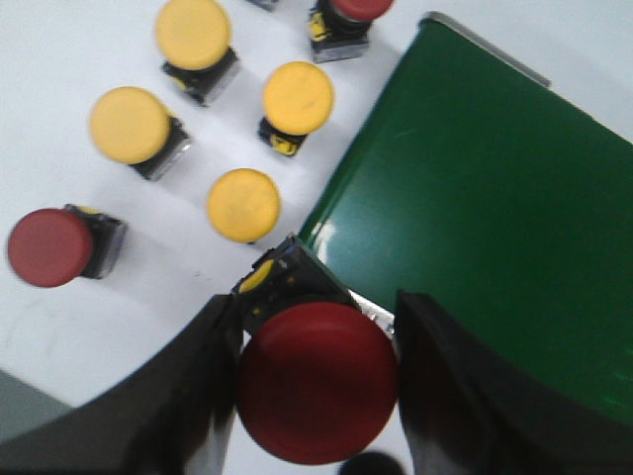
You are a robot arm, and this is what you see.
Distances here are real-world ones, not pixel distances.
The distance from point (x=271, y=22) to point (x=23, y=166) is 7.2 inches.
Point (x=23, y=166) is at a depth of 12.1 inches.
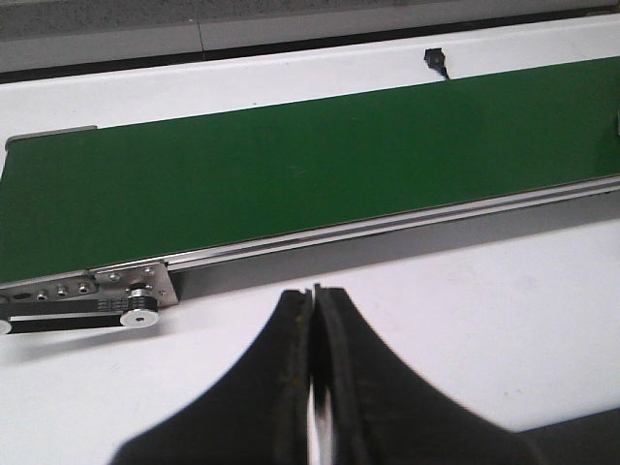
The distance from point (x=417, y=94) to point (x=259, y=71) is 8.8 inches.
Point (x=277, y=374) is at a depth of 3.0 inches.
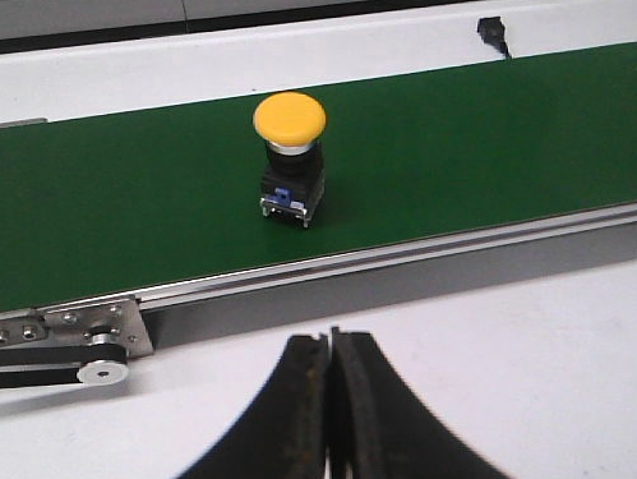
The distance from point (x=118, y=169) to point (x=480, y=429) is 11.0 inches.
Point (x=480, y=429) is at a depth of 14.9 inches.
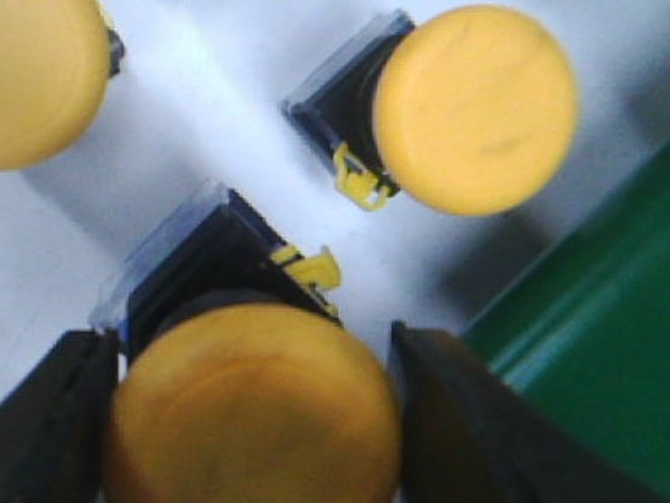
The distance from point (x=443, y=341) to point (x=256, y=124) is 4.6 inches.
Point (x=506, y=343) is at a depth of 7.1 inches.
